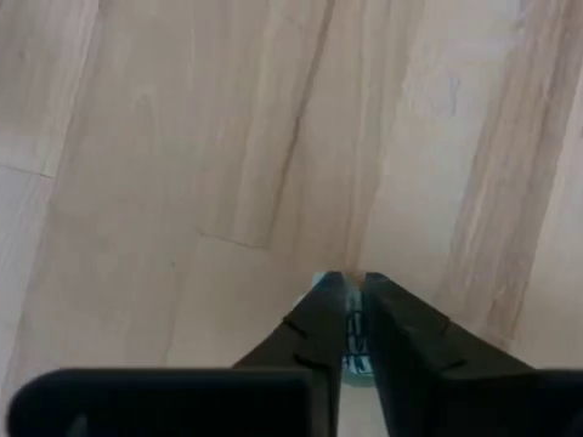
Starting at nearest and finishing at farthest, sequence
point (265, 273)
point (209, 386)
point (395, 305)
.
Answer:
point (209, 386), point (395, 305), point (265, 273)

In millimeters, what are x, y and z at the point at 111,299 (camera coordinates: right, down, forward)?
(-47, 21, 106)

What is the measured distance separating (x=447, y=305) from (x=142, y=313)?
80 mm

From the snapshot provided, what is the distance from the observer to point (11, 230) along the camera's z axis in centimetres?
10.8

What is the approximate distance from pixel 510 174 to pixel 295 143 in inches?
2.17

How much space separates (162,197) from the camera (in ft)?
0.342

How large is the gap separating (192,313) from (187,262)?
0.013 metres

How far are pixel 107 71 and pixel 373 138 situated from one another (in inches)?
2.79

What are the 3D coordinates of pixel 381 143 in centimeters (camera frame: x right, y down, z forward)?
(2.3, -1.9, 9.9)

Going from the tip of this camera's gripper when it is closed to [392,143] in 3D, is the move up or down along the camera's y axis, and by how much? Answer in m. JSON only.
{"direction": "up", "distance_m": 0.038}

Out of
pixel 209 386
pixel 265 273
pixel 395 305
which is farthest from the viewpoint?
pixel 265 273

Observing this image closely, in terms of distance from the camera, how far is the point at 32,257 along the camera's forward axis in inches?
4.24

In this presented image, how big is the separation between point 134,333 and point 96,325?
10 millimetres

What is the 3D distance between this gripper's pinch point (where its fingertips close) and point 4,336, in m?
0.095

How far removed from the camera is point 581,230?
0.095 m

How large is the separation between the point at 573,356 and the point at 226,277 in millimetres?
92

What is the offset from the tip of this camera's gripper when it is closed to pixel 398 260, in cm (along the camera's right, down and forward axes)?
(1.1, -0.9, -0.9)

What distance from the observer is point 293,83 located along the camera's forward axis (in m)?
0.101

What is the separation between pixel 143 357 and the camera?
10.6 centimetres

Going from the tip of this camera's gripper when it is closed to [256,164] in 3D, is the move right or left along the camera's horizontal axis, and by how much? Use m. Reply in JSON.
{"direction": "left", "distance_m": 0.026}

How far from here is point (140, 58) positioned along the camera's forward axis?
104 millimetres

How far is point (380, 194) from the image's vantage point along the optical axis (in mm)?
100

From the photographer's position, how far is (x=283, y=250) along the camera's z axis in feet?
0.335

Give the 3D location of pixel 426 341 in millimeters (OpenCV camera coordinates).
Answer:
(23, 21, 65)

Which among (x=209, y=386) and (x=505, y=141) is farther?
(x=505, y=141)

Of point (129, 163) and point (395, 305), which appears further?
point (129, 163)

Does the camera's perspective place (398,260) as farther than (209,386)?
Yes
